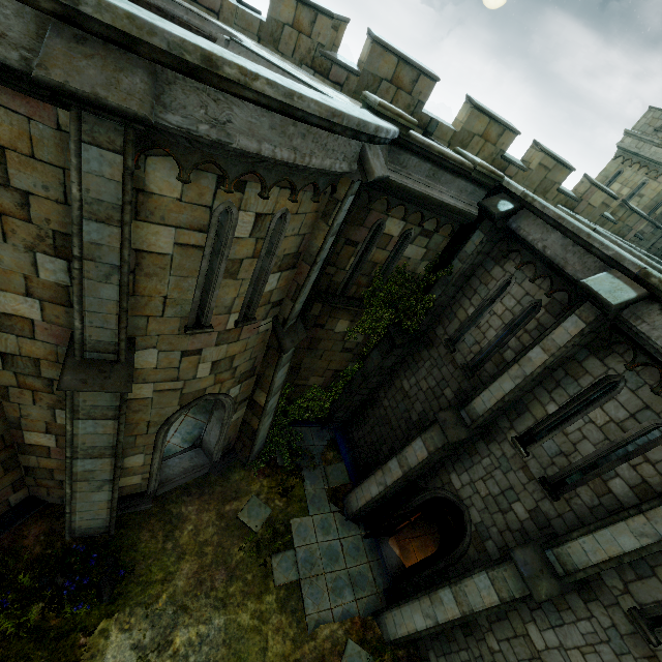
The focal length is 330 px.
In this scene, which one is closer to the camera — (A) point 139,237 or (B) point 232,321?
(A) point 139,237

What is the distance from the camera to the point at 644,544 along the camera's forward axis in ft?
17.4

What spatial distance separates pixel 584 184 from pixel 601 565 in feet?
49.1

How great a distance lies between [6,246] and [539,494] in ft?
34.1

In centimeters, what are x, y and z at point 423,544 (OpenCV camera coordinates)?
(323, 746, 1155)

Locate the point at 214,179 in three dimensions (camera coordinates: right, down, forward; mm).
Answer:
(-1577, -2053, 4484)

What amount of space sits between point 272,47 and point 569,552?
14466mm

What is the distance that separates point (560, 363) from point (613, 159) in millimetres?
19837

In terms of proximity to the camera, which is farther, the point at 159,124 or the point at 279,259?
the point at 279,259

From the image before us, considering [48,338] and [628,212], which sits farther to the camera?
[628,212]

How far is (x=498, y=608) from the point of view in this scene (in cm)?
679

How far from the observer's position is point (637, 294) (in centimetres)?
576

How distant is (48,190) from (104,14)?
2146 millimetres

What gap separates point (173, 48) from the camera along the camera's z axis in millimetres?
3115

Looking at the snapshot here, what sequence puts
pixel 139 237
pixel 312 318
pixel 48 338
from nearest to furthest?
pixel 139 237
pixel 48 338
pixel 312 318

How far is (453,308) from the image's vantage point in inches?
388

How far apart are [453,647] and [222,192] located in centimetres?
1133

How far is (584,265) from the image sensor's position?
674 cm

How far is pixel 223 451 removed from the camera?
35.3 feet

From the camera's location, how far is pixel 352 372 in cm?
1220

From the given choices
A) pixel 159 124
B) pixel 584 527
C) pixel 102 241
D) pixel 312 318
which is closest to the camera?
pixel 159 124

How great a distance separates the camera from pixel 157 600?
7930mm

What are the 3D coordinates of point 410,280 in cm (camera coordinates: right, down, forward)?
(246, -156, 1029)
